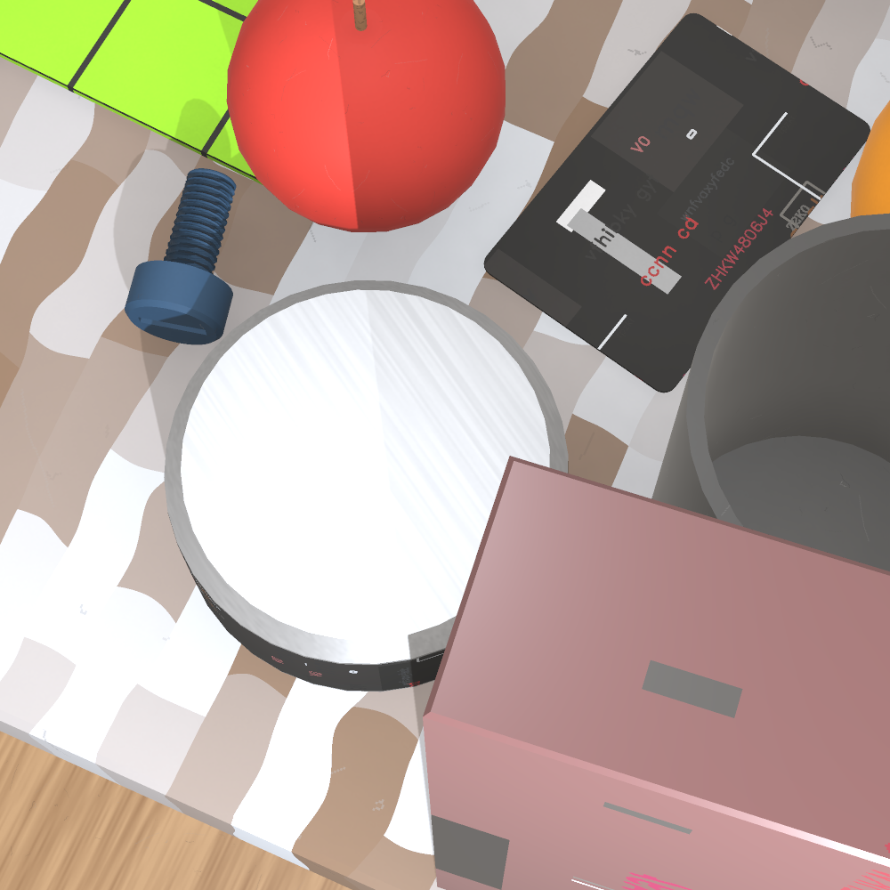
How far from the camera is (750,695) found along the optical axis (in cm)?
25.9

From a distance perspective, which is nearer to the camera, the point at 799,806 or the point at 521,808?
the point at 799,806

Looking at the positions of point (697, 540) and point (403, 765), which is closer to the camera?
point (697, 540)

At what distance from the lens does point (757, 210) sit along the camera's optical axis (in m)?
0.480

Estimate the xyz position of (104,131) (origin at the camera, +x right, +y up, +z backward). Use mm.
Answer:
(-82, 75, -488)

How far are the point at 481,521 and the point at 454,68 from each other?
0.317 ft

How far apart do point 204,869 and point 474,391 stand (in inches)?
38.41

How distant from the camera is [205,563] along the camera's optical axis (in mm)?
418

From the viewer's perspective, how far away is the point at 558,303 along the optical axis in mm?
472

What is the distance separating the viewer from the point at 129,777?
44.0 centimetres

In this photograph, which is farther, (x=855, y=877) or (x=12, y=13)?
(x=12, y=13)

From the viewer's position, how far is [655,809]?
267 mm

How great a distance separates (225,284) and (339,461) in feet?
0.193

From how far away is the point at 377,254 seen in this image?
477mm

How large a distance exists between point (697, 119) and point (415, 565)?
141 millimetres

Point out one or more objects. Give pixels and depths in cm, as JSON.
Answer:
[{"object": "can", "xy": [351, 474], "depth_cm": 42.3}]

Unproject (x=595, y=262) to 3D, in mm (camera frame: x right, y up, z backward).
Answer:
(35, 42, -476)

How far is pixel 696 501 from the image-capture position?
1.137 feet
